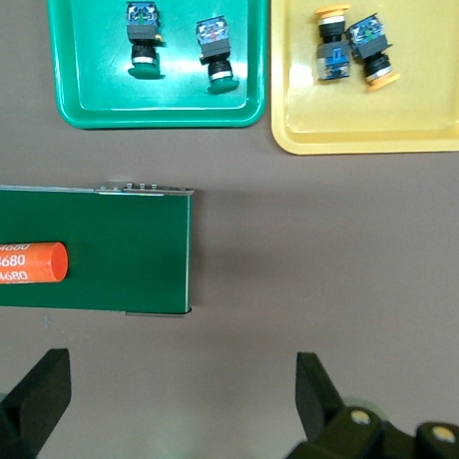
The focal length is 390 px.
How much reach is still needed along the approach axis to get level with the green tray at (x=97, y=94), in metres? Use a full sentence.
Moving straight along its axis, the tool tip reaches the level of the green tray at (x=97, y=94) after 0.345 metres.

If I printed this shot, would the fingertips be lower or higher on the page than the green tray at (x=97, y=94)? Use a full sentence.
In the shot, the fingertips appear lower than the green tray at (x=97, y=94).

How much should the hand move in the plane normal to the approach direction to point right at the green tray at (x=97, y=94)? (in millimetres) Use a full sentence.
The alignment correction needed for the green tray at (x=97, y=94) in the gripper frame is 130 millimetres left and 181 millimetres up.

